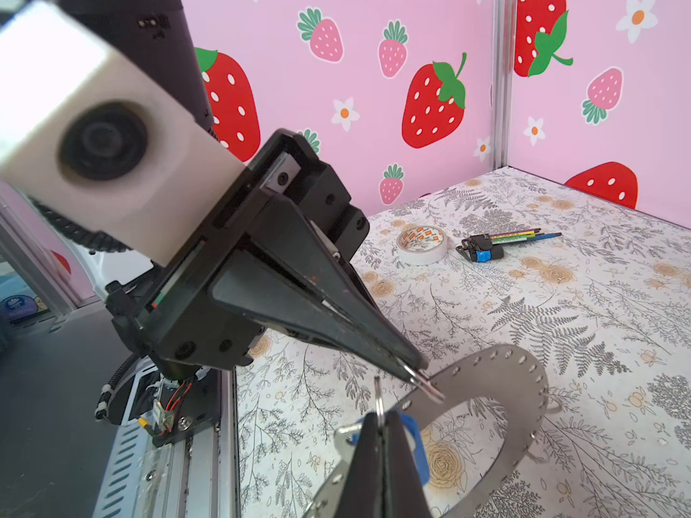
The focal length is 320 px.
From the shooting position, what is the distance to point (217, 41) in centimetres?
57.4

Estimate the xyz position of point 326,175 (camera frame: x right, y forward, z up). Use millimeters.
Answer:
(-9, 159, 39)

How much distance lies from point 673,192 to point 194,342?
0.719 m

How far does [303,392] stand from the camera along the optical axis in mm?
395

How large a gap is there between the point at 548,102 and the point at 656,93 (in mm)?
214

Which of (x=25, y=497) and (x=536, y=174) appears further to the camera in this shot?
(x=536, y=174)

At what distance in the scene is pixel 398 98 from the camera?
69.9cm

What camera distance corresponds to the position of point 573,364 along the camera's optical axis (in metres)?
0.330

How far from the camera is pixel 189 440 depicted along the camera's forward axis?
38.7 cm

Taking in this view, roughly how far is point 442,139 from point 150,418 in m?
0.748

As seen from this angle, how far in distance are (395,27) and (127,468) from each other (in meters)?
0.780

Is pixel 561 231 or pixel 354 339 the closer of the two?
pixel 354 339

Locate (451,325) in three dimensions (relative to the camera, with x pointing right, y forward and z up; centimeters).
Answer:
(14.5, 41.8, -8.4)

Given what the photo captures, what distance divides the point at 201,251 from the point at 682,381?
43.9cm

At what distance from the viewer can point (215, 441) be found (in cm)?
37.9

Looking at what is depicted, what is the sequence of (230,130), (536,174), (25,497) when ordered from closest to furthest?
(25,497), (230,130), (536,174)

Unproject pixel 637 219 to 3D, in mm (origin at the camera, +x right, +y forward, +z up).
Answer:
(508, 495, 64)

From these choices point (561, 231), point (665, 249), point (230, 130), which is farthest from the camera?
point (230, 130)

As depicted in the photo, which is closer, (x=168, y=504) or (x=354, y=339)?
(x=354, y=339)

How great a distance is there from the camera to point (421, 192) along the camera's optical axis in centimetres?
81.7

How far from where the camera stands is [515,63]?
2.304 ft

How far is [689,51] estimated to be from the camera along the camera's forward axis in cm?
40.7

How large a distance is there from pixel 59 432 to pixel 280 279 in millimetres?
489
